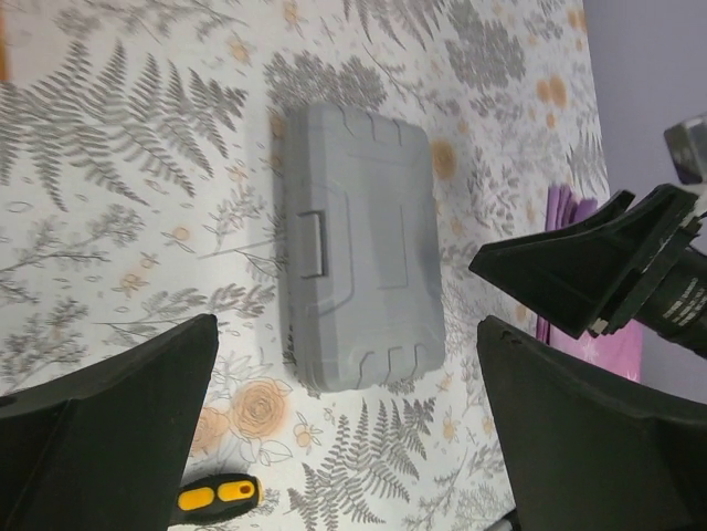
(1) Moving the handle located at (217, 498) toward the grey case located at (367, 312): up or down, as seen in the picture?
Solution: up
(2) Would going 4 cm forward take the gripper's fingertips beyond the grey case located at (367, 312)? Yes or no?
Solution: no
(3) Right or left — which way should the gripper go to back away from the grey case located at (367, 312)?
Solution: left
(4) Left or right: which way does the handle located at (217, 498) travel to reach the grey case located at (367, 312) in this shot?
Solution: right
